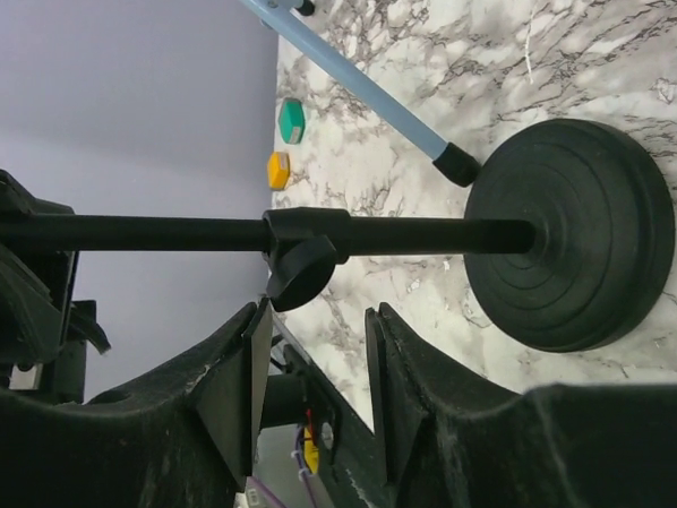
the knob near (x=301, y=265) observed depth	14.5 cm
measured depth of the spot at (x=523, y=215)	21.9 cm
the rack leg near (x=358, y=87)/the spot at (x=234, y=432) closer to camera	the spot at (x=234, y=432)
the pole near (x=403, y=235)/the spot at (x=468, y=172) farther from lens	the spot at (x=468, y=172)
